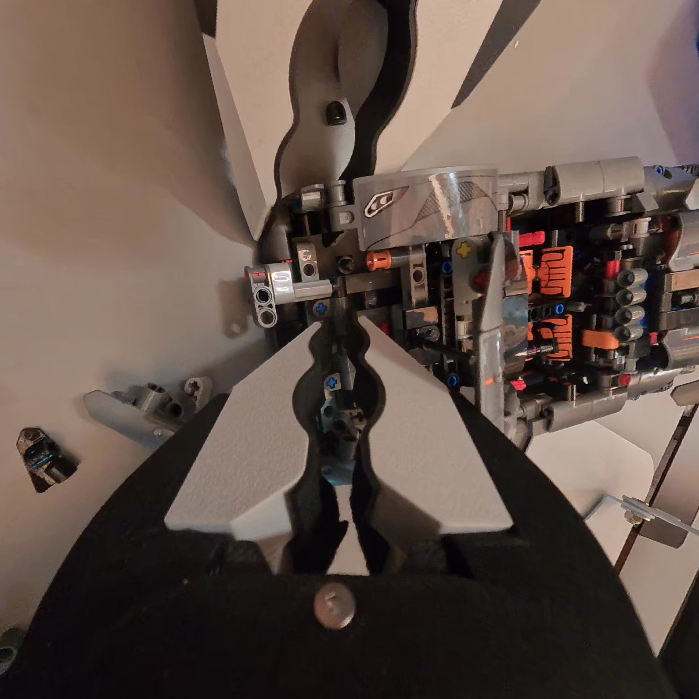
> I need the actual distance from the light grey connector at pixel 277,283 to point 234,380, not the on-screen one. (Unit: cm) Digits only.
4.8
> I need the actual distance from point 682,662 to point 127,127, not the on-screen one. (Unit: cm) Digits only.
143.8
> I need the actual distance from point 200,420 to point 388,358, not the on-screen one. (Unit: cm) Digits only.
5.6
